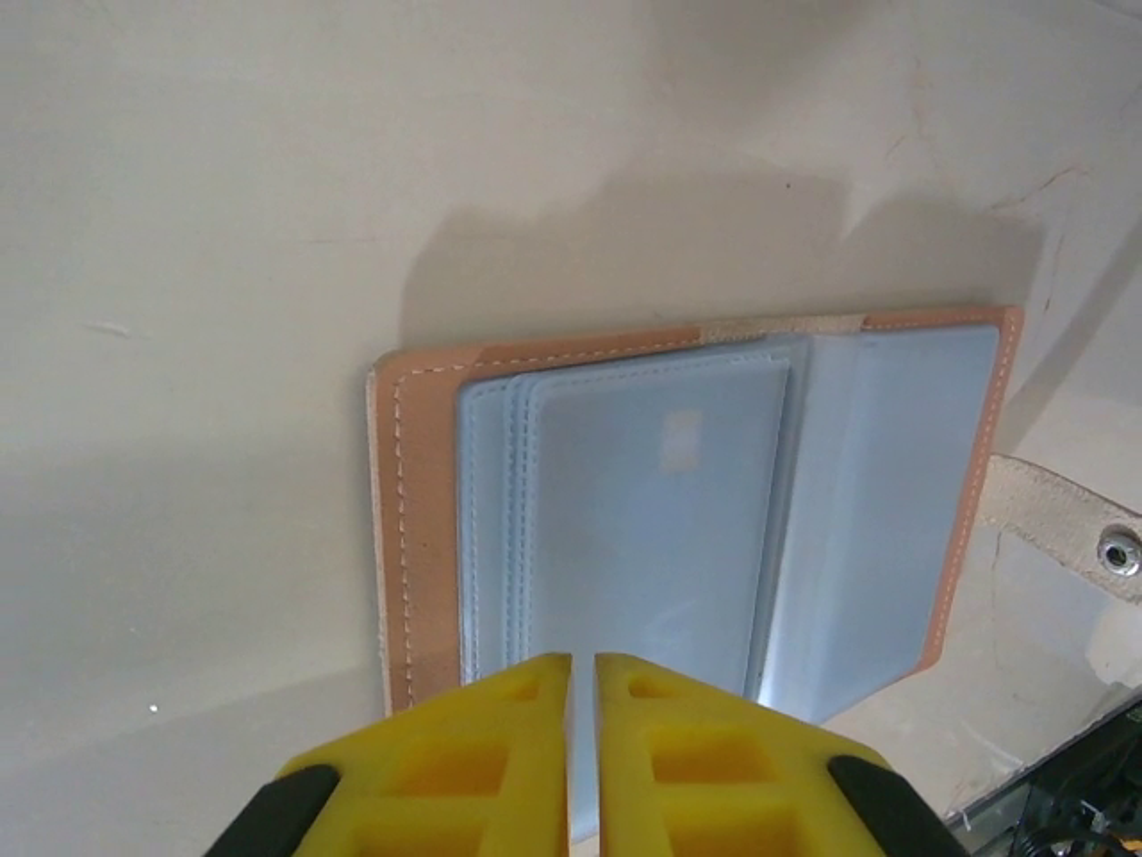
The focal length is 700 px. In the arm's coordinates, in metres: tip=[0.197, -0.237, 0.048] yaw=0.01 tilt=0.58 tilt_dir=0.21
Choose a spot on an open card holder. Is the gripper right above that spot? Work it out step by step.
Open card holder: at (429, 518)
Spot straight below the gripper: (506, 608)
Error right in the picture ≈ -0.010 m
Error up in the picture ≈ 0.017 m
Picture right, in the arm's axes = (cos(yaw), sin(yaw)) = (cos(0.01), sin(0.01)) = (1.000, 0.010)
Picture up, in the arm's axes = (-sin(yaw), cos(yaw)) = (-0.010, 1.000)
Move = error right * picture right + error up * picture up = -0.010 * (1.000, 0.010) + 0.017 * (-0.010, 1.000) = (-0.010, 0.017) m
Goal = tip + move = (0.197, -0.237) + (-0.010, 0.017) = (0.187, -0.220) m
Distance to move = sqrt((-0.010)^2 + 0.017^2) = 0.01972 m
Lined up (within 0.02 m)? 0.01972 < 0.02, so yes
